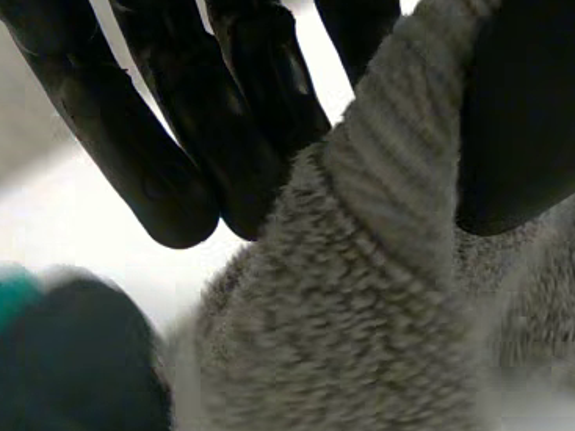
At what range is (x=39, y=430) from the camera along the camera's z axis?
0.24 metres

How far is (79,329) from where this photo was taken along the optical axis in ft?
0.94

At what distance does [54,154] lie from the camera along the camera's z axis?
0.63 m

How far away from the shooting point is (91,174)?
0.57 metres

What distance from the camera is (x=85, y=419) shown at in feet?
0.81

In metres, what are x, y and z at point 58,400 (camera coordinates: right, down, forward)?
(-0.094, 0.076, 0.255)

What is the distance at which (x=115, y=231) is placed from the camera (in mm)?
502

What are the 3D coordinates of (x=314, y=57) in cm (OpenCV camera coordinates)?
(2.6, -15.2, 60.1)

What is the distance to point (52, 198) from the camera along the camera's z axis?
1.867ft

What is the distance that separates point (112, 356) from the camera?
272 mm

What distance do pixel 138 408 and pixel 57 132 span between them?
0.45 m

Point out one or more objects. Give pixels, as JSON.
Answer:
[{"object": "towel", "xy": [358, 381]}]
